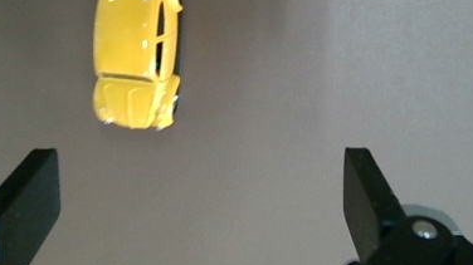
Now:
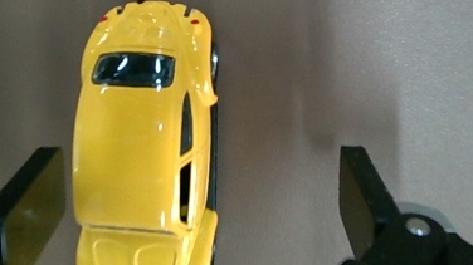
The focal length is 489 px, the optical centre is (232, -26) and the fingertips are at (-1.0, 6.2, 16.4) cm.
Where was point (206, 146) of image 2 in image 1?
[173, 35]
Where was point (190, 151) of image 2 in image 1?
[163, 35]
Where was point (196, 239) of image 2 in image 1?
[165, 88]
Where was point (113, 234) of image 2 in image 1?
[116, 81]
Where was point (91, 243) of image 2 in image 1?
[102, 87]
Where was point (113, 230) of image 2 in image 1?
[116, 78]
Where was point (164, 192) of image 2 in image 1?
[146, 56]
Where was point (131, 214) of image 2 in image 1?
[127, 67]
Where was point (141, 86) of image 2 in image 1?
out of view
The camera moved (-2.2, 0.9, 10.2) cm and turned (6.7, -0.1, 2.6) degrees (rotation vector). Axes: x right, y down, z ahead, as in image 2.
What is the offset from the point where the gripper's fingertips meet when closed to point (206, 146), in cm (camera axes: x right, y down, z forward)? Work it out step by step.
Same point in image 1: (173, 35)
Lens distortion: small
Without the rotation = (173, 35) rotated by (-6.7, 0.1, -2.6) degrees = (177, 97)
Parallax in y = 97 − 146 = -49 px
Pixels from centre = 97 − (-26) = 123 px
Depth = (focal length × move down − pixels from centre × move ahead) / parallax = (489 × 0.9 − 123 × 10.2) / (-49) = (440.1 − 1254.6) / (-49) = -814.5 / (-49) = 16.6 cm
Right of the camera = (x − centre x) × depth / focal length = (206 − 232) × 16.6 / 489 = -0.9 cm
Down from the camera = (y − centre y) × depth / focal length = (146 − (-26)) × 16.6 / 489 = 5.8 cm
Offset = (right, down, depth) − fingertips = (-0.9, 5.8, 16.6) − (-1.0, 6.2, 16.4) = (0.1, -0.4, 0.2) cm
Between the fingers? yes
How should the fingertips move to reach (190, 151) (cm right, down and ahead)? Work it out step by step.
Same point in image 1: (163, 35)
Lens distortion: small
Without the rotation = (163, 35) rotated by (-6.7, 0.1, -2.6) degrees = (167, 97)
Parallax in y = 97 − 151 = -54 px
Pixels from centre = 97 − (-26) = 123 px
Depth = (focal length × move down − pixels from centre × move ahead) / parallax = (489 × 0.9 − 123 × 10.2) / (-54) = (440.1 − 1254.6) / (-54) = -814.5 / (-54) = 15.1 cm
Right of the camera = (x − centre x) × depth / focal length = (190 − 232) × 15.1 / 489 = -1.3 cm
Down from the camera = (y − centre y) × depth / focal length = (151 − (-26)) × 15.1 / 489 = 5.5 cm
Offset = (right, down, depth) − fingertips = (-1.3, 5.5, 15.1) − (-1.0, 6.2, 16.4) = (-0.3, -0.7, -1.3) cm
Between the fingers? yes
